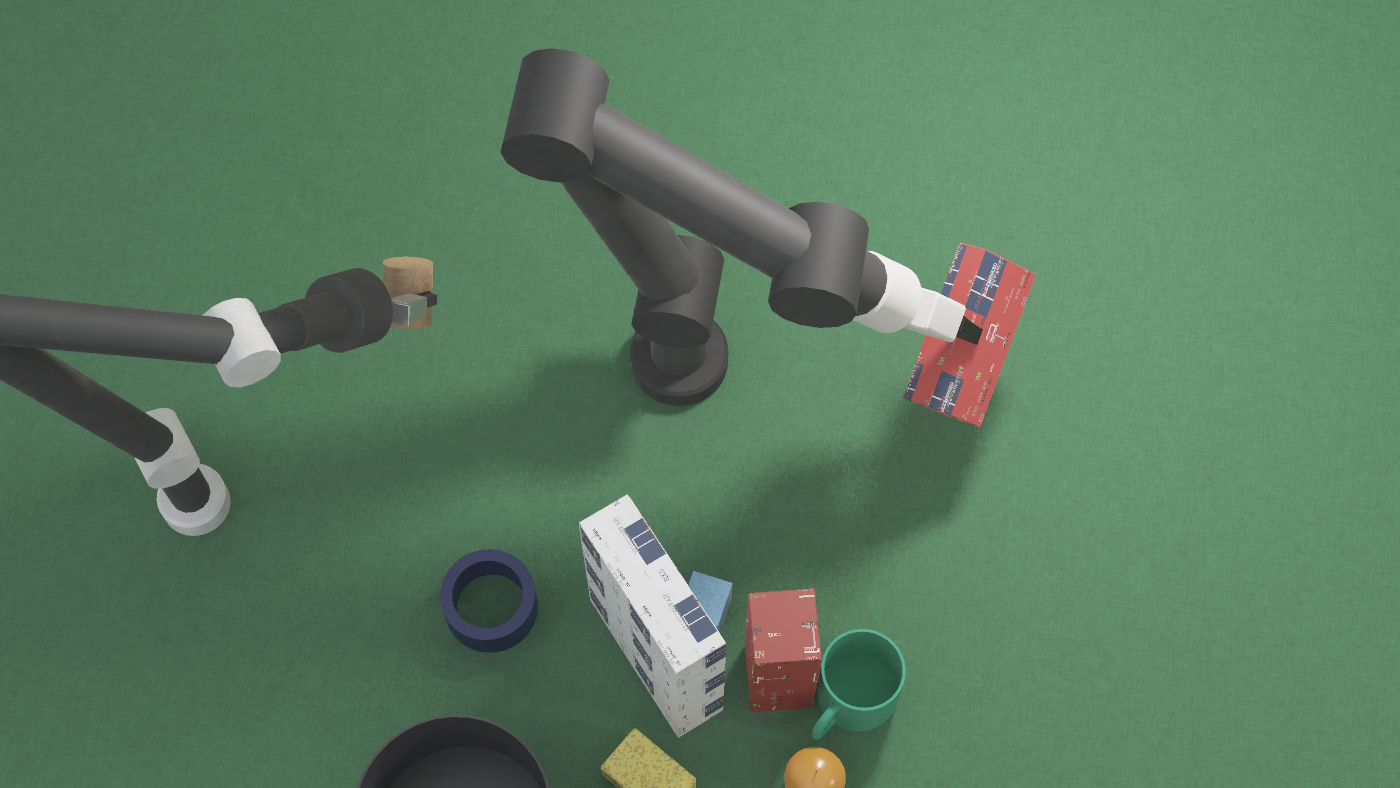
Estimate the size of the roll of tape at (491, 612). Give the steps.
Physical size: about 11.1 cm
Edge pixels: (476, 551), (501, 650)
Apparent size = sqrt((501 - 476)^2 + (650 - 551)^2) = 102 px
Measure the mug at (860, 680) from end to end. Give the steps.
Physical size: about 10.7 cm
Edge pixels: (855, 730), (866, 629)
Apparent size = sqrt((866 - 855)^2 + (730 - 629)^2) = 102 px
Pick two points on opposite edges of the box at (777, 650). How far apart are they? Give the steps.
Physical size: about 7.5 cm
Edge pixels: (745, 653), (820, 647)
Apparent size = sqrt((820 - 745)^2 + (653 - 647)^2) = 75 px
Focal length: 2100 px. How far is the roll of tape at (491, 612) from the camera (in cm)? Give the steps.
Distance from the camera = focal length * physical size / apparent size = 2100 * 11.1 / 102 = 228.5 cm
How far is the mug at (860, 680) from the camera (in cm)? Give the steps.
Distance from the camera = focal length * physical size / apparent size = 2100 * 10.7 / 102 = 220.3 cm
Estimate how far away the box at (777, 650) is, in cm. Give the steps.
Distance from the camera = focal length * physical size / apparent size = 2100 * 7.5 / 75 = 210.0 cm
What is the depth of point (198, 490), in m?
2.27
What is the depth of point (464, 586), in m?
2.31
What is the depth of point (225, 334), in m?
1.95
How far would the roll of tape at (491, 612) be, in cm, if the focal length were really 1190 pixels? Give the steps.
Distance from the camera = focal length * physical size / apparent size = 1190 * 11.1 / 102 = 129.5 cm
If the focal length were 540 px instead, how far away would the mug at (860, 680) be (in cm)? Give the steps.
Distance from the camera = focal length * physical size / apparent size = 540 * 10.7 / 102 = 56.6 cm
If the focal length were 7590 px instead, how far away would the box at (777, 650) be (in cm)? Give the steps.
Distance from the camera = focal length * physical size / apparent size = 7590 * 7.5 / 75 = 759.0 cm
